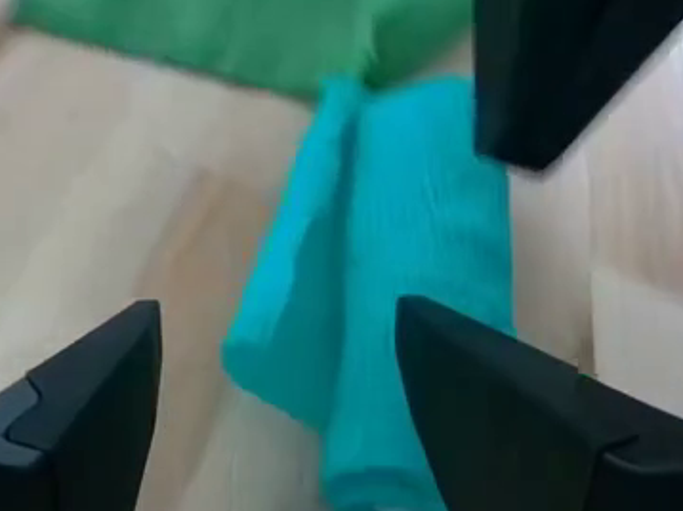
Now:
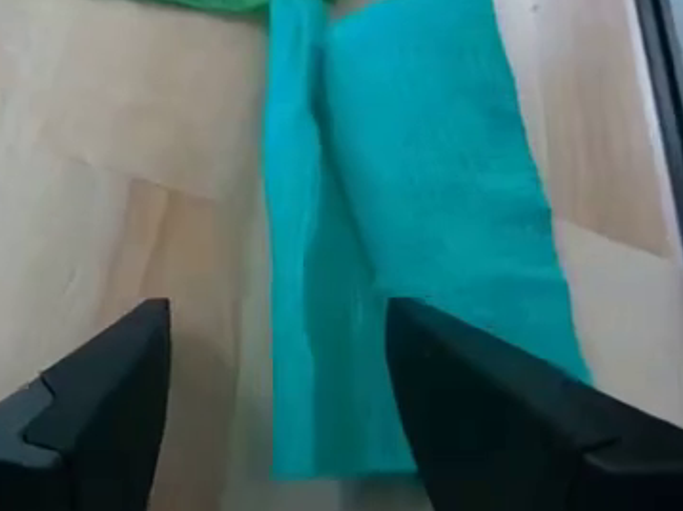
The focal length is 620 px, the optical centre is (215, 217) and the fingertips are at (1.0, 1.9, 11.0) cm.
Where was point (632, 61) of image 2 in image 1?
out of view
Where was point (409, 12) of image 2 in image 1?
[421, 97]
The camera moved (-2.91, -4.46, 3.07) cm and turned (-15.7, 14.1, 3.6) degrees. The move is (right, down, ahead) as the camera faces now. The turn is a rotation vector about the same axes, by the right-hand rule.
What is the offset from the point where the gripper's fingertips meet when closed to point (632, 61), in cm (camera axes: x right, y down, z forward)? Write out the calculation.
In image 1: out of view, so can't triangulate
Depth ≈ 20.9 cm
Right of the camera = (x − centre x) × depth / focal length = (632 − 215) × 20.9 / 620 = 14.1 cm
Down from the camera = (y − centre y) × depth / focal length = (61 − 217) × 20.9 / 620 = -5.3 cm
Offset = (right, down, depth) − fingertips = (14.1, -5.3, 20.9) − (1.0, 1.9, 11.0) = (13.1, -7.2, 9.9) cm
Between the fingers? no
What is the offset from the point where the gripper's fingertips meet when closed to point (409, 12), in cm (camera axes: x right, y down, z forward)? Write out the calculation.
In image 1: (421, 97)
Lens distortion: small
Corrected for the turn = (421, 97) rotated by (15.7, -14.1, -3.6) degrees = (259, -92)
Disparity in x = 259 − 409 = -150 px
Pixels from centre = 259 − 215 = 44 px
Depth = (focal length × move right − pixels from centre × move ahead) / disparity = (620 × (-2.91) − 44 × 3.07) / (-150) = (-1804.2 − 135.08) / (-150) = -1939.28 / (-150) = 12.9 cm
Right of the camera = (x − centre x) × depth / focal length = (409 − 215) × 12.9 / 620 = 4.0 cm
Down from the camera = (y − centre y) × depth / focal length = (12 − 217) × 12.9 / 620 = -4.3 cm
Offset = (right, down, depth) − fingertips = (4.0, -4.3, 12.9) − (1.0, 1.9, 11.0) = (3.0, -6.2, 1.9) cm
Between the fingers? no
